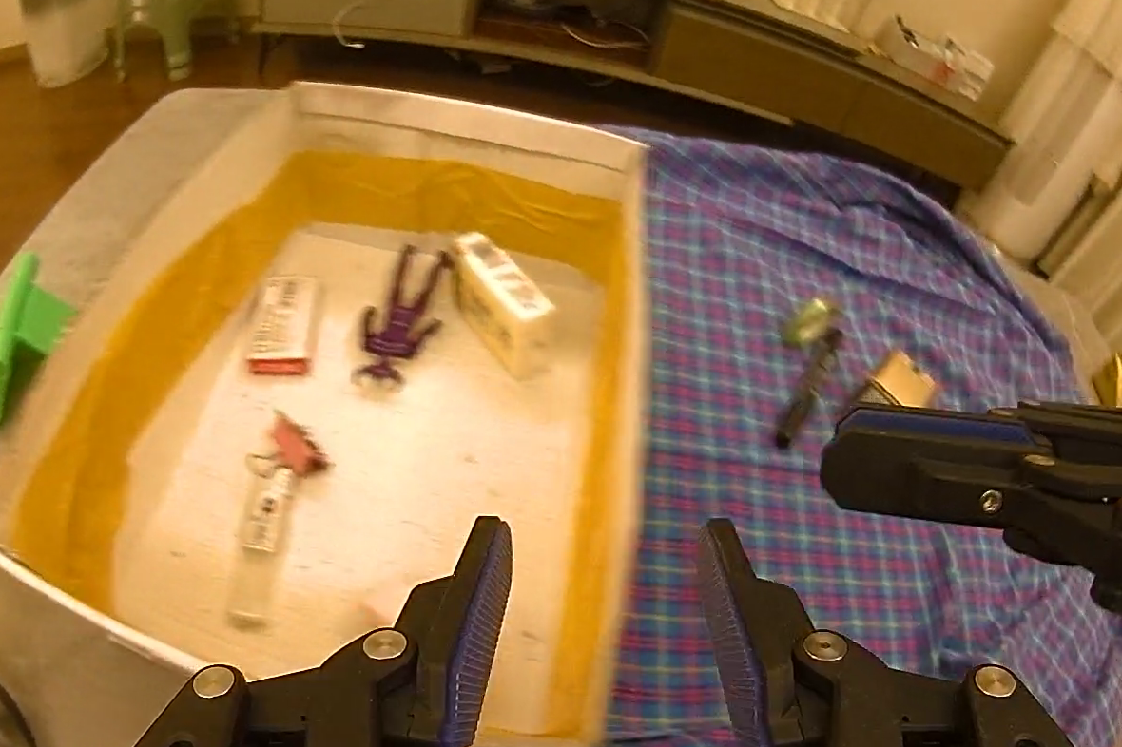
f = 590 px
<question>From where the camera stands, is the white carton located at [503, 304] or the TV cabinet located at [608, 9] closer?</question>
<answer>the white carton</answer>
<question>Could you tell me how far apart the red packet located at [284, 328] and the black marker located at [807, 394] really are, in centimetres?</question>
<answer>roughly 33.8 cm</answer>
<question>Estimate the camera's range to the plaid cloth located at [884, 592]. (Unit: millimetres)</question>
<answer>roughly 314 mm</answer>
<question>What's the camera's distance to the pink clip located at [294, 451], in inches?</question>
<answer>roughly 10.6 in</answer>
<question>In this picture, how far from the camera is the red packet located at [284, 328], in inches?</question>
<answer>roughly 12.2 in</answer>
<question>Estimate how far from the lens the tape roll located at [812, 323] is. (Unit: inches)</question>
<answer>roughly 16.6 in</answer>
